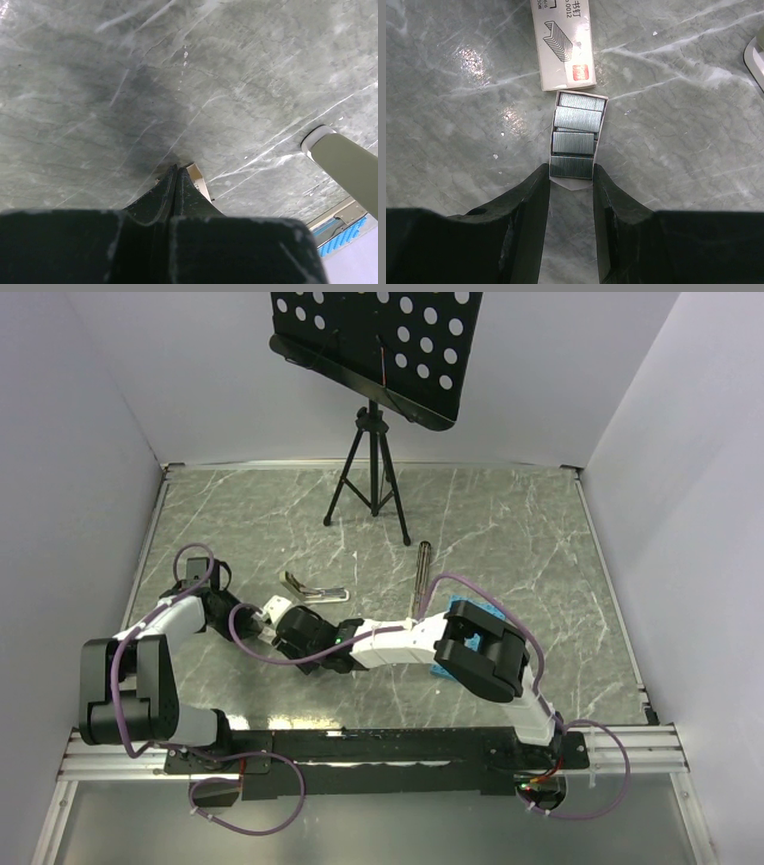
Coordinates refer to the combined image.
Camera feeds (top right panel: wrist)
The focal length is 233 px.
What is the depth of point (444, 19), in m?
0.139
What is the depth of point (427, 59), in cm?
14.3
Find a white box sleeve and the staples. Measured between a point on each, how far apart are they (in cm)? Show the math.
White box sleeve: at (562, 44), depth ≈ 12.8 cm
Staples: at (576, 118), depth ≈ 14.2 cm
Gap in the image plane ≈ 4.0 cm
Depth gap = 14.2 - 12.8 = 1.4 cm
Total distance = √(gap in the image plane² + depth gap²) = √(4.0² + 1.4²) = 4.2 cm
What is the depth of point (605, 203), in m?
0.084
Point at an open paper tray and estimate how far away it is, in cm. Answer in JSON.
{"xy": [570, 185], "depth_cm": 15.1}
